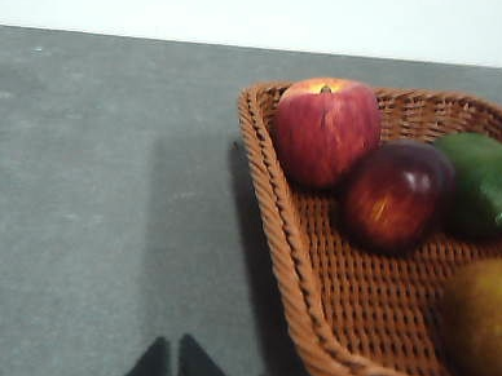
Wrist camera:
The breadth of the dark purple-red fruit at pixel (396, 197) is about 7 cm.
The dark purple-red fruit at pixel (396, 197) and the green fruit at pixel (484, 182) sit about 6 cm from each other.
